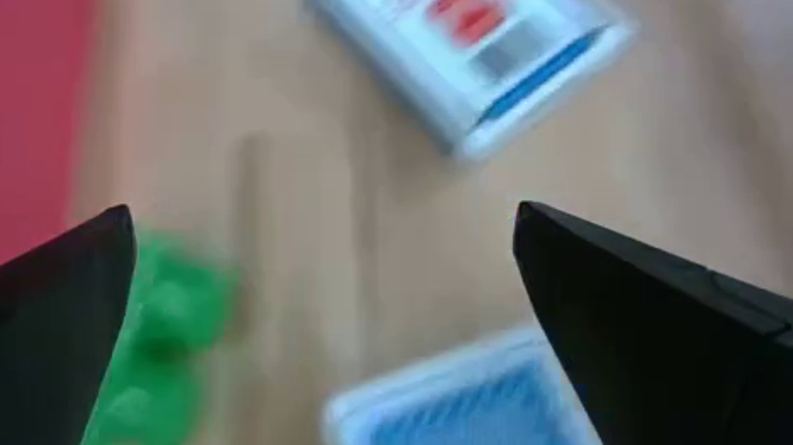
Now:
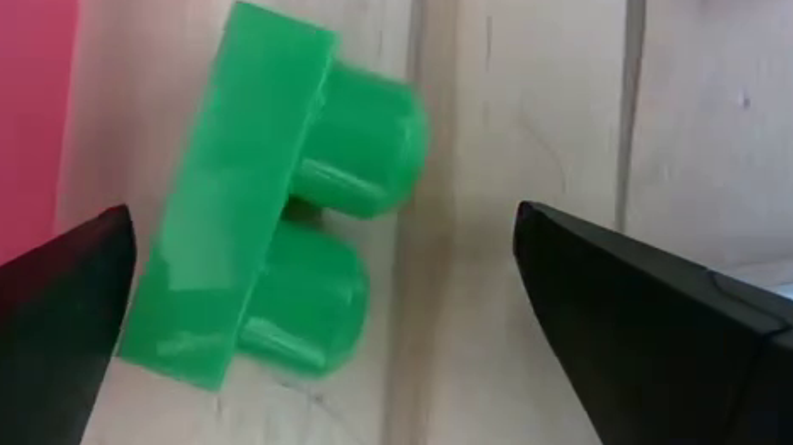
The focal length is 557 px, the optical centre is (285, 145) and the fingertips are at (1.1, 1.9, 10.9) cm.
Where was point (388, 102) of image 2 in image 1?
[197, 277]
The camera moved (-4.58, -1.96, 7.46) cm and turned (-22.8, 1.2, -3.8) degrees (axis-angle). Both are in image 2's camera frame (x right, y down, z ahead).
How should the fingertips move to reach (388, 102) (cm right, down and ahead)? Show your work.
In image 1: (197, 277)
Lens distortion: small
Corrected for the turn = (197, 277) rotated by (22.8, -1.2, 3.8) degrees = (185, 46)
Shift in x = 185 - 388 = -203 px
Pixels from centre = 185 - 285 = -100 px
Depth = (focal length × move right - pixels from centre × move ahead) / shift = (557 × (-4.58) - (-100) × 7.46) / (-203) = (-2551.06 - (-746)) / (-203) = -1805.06 / (-203) = 8.9 cm
Right of the camera = (x - centre x) × depth / focal length = (388 - 285) × 8.9 / 557 = 1.6 cm
Down from the camera = (y - centre y) × depth / focal length = (102 - 145) × 8.9 / 557 = -0.7 cm
Offset = (right, down, depth) - fingertips = (1.6, -0.7, 8.9) - (1.1, 1.9, 10.9) = (0.5, -2.6, -2.0) cm
Is that point where the fingertips would close? no
